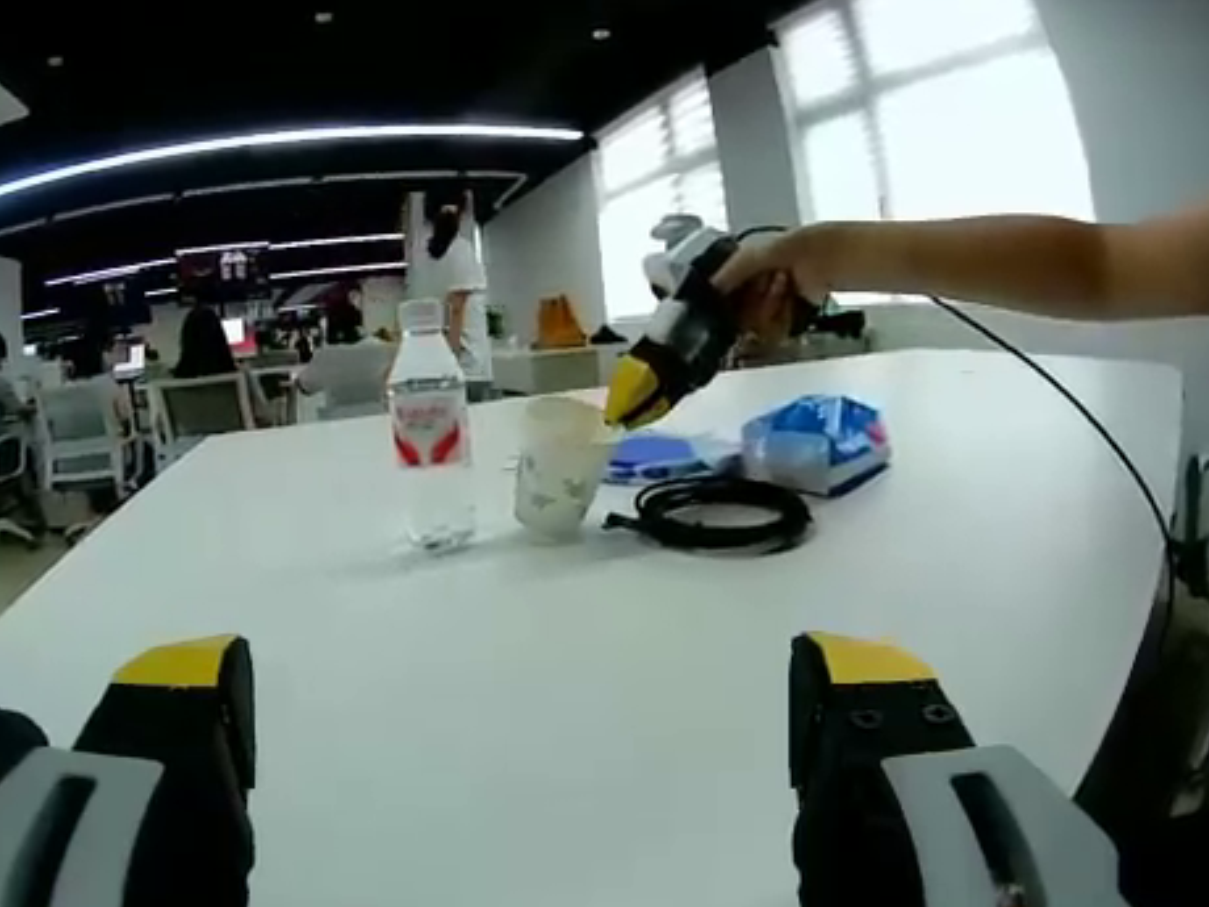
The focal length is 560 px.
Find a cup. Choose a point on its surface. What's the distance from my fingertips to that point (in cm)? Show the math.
Where the fingertips would meet: pixel (525, 597), depth ~ 12.4 cm
Cup: pixel (571, 440), depth ~ 37.7 cm
Forward = object depth - fingertip depth = 37.7 - 12.4 = 25.3 cm
Right of the fingertips ~ 2.7 cm
Down from the fingertips ~ -1.1 cm
Straight-line distance = sqrt(forward**2 + right**2 + down**2) = sqrt(25.3**2 + 2.7**2 + (-1.1)**2) = 25.5 cm
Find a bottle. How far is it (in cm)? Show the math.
Location: (424, 385)
Edges: (392, 430), (467, 420)
Size in pixels = sqrt((467 - 392)**2 + (430 - 420)**2) = 76 px
True size ~ 5.4 cm
Distance from the camera = focal length * true size / size in pixels = 560 * 5.4 / 76 = 39.8 cm
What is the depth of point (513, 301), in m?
6.564
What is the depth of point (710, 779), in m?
0.149
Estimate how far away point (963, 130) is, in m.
1.789
